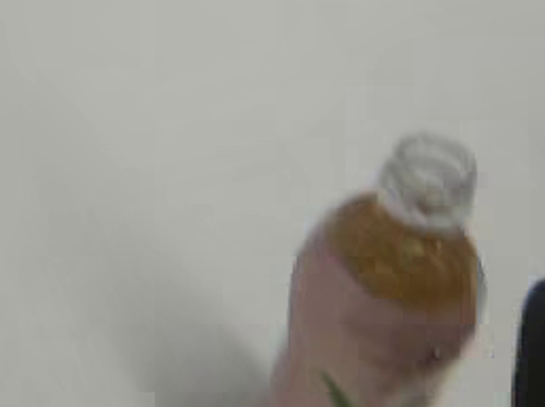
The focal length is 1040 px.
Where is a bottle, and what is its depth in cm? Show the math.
Location: (389, 282)
Edges: (289, 329), (443, 376)
Size in pixels = √((443 − 289)² + (376 − 329)²) = 161 px
Physical size ≈ 5.2 cm
Depth = focal length × physical size / size in pixels = 1040 × 5.2 / 161 = 33.6 cm
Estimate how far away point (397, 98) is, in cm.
67.9
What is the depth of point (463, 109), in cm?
67.8
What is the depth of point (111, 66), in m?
0.655
